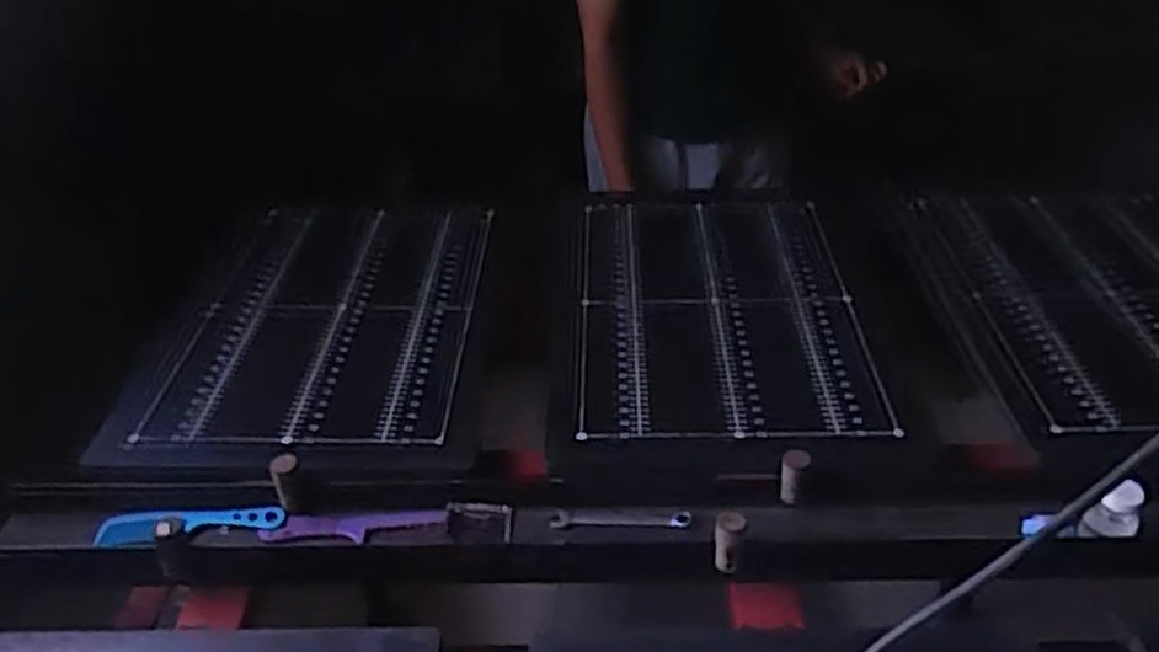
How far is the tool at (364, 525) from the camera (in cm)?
89.6
